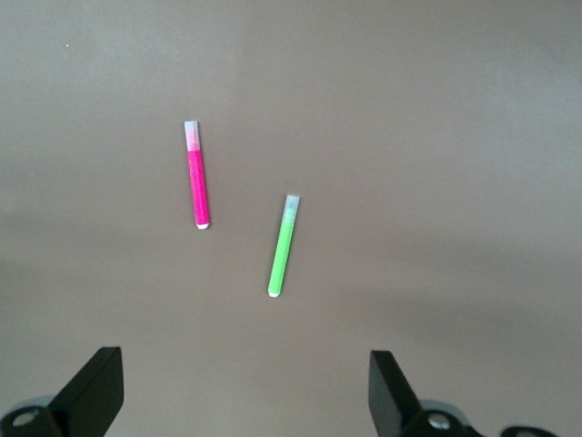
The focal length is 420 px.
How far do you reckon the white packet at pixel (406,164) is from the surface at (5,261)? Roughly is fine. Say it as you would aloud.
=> no white packet in this image
Say whether the magenta pen at pixel (198,176) is located less than 400 millimetres from the camera that shot this. (Y/N)
=> N
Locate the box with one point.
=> box not found
Not the pixel distance, the real one: how far is the surface at (557,414) from the green pen at pixel (283,247)? Roughly is fine. Say it as you would aloud.
=> four hundred twenty-four millimetres
In this photo, does the surface at (109,308) lie less than 1000 millimetres from the point the shot was taken from? (Y/N)
=> Y
